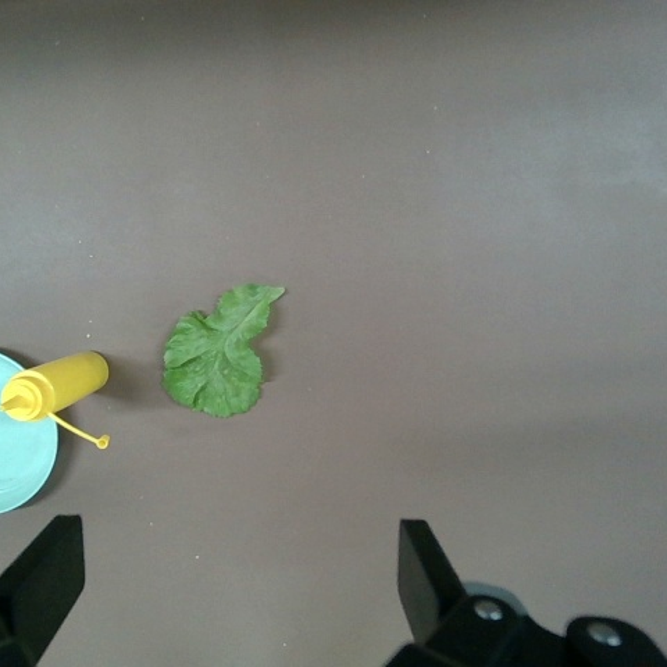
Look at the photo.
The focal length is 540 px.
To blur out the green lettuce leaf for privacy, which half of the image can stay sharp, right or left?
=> Right
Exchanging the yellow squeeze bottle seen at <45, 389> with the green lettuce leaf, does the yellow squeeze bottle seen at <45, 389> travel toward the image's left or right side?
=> Right
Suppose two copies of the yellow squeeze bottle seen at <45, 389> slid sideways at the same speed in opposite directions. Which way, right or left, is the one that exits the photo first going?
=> Left
